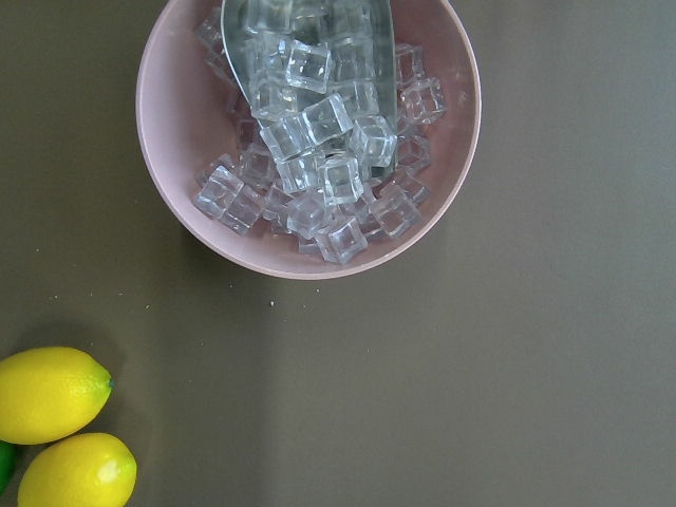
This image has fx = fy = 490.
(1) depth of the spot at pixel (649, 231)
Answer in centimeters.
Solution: About 37.5 cm
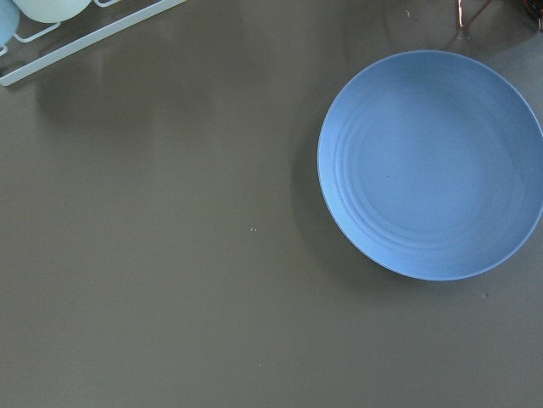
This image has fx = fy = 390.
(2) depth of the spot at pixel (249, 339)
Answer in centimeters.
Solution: About 38.4 cm
